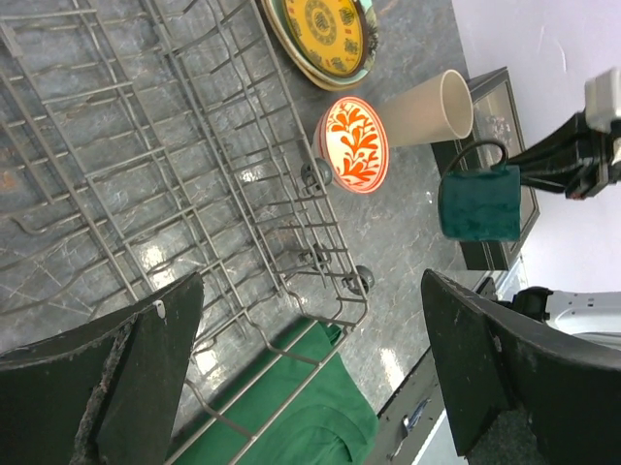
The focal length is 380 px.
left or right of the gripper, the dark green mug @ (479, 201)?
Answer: right
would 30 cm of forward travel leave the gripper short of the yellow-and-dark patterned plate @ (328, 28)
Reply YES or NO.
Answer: YES
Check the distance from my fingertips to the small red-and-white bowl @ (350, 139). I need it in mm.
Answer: 377
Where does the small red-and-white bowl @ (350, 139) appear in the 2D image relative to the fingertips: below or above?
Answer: above
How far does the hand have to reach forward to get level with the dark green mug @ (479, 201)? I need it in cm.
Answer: 21.2
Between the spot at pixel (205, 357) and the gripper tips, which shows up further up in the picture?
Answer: the gripper tips
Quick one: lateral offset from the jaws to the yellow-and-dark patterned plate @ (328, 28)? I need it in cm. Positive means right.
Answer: 1.8
